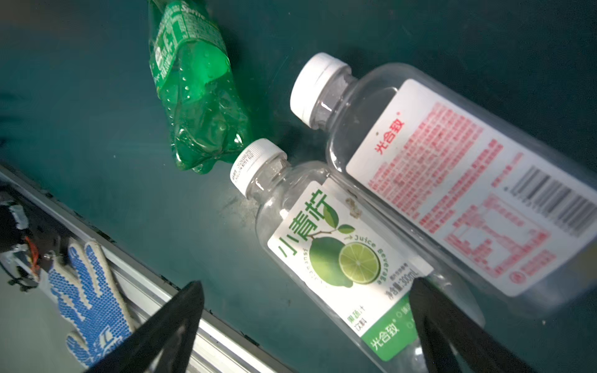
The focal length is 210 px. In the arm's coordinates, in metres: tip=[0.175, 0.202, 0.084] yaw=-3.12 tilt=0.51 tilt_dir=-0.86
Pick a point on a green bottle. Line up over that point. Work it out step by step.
Green bottle: pixel (193, 96)
Going straight down, the gripper lands at: (316, 258)
Offset right in the image ≈ -0.080 m
Offset up in the image ≈ 0.093 m
Image right, in the arm's axes = (cos(yaw), sin(yaw)) = (cos(-3.12), sin(-3.12)) = (-1.000, -0.022)
Image up, in the arm's axes = (-sin(yaw), cos(yaw)) = (0.022, -1.000)
Move = offset right × image right + offset up × image up = -0.080 × (-1.000, -0.022) + 0.093 × (0.022, -1.000) = (0.082, -0.091) m
Target = tip + move = (0.175, 0.202) + (0.082, -0.091) = (0.257, 0.111) m
Distance to move = √(0.082² + (-0.091)²) = 0.122 m
Already lined up (within 0.02 m)? 0.122 ≥ 0.02, so no
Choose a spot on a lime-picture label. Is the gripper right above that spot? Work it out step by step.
Lime-picture label: pixel (339, 258)
Going straight down, the gripper lands at: (316, 258)
Offset right in the image ≈ 0.013 m
Offset up in the image ≈ 0.002 m
Image right, in the arm's axes = (cos(yaw), sin(yaw)) = (cos(-3.12), sin(-3.12)) = (-1.000, -0.022)
Image up, in the arm's axes = (-sin(yaw), cos(yaw)) = (0.022, -1.000)
Move = offset right × image right + offset up × image up = 0.013 × (-1.000, -0.022) + 0.002 × (0.022, -1.000) = (-0.013, -0.002) m
Target = tip + move = (0.175, 0.202) + (-0.013, -0.002) = (0.162, 0.200) m
Distance to move = √((-0.013)² + (-0.002)²) = 0.013 m
Lined up (within 0.02 m)? 0.013 < 0.02, so yes
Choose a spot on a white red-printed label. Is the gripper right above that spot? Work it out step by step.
White red-printed label: pixel (436, 180)
Going straight down, the gripper lands at: (316, 258)
Offset right in the image ≈ 0.058 m
Offset up in the image ≈ 0.046 m
Image right, in the arm's axes = (cos(yaw), sin(yaw)) = (cos(-3.12), sin(-3.12)) = (-1.000, -0.022)
Image up, in the arm's axes = (-sin(yaw), cos(yaw)) = (0.022, -1.000)
Move = offset right × image right + offset up × image up = 0.058 × (-1.000, -0.022) + 0.046 × (0.022, -1.000) = (-0.057, -0.047) m
Target = tip + move = (0.175, 0.202) + (-0.057, -0.047) = (0.118, 0.155) m
Distance to move = √((-0.057)² + (-0.047)²) = 0.074 m
Lined up (within 0.02 m)? 0.074 ≥ 0.02, so no
